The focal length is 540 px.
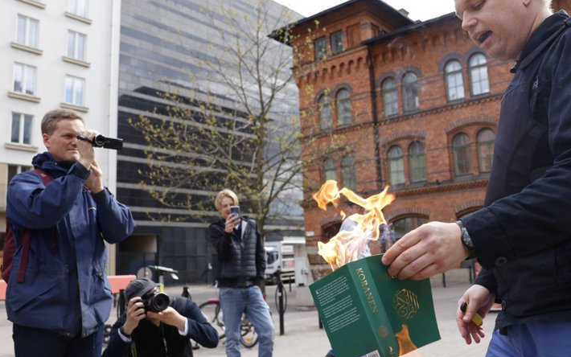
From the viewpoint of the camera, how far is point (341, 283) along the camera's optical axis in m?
1.72

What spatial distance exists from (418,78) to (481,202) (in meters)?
7.29

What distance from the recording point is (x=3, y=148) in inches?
1266

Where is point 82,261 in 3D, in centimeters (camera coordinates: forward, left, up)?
(334, 122, -50)

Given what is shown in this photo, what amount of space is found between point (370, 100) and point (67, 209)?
26335mm

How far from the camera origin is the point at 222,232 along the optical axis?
23.3 ft

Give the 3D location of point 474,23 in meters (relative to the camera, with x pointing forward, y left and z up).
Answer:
(1.85, -0.67, 0.55)

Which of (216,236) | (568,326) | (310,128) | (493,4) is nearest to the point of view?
(568,326)

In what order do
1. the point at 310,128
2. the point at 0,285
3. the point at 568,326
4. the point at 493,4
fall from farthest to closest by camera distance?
1. the point at 310,128
2. the point at 0,285
3. the point at 493,4
4. the point at 568,326

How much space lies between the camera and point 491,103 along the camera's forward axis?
975 inches

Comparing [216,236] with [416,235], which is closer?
[416,235]

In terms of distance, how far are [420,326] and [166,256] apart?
4283 cm

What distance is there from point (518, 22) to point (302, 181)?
21.3 m

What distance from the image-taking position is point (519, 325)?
171cm

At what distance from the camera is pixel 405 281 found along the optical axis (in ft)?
5.65

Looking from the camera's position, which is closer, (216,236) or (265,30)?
(216,236)

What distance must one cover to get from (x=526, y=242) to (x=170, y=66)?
46129 millimetres

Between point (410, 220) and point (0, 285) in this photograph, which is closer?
point (0, 285)

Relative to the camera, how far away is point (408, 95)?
90.5ft

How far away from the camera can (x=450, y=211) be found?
84.3ft

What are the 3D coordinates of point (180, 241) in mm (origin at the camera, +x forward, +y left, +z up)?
(44179, 8425, -5093)

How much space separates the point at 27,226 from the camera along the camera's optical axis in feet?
10.4

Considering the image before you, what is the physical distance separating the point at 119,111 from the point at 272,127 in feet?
76.2
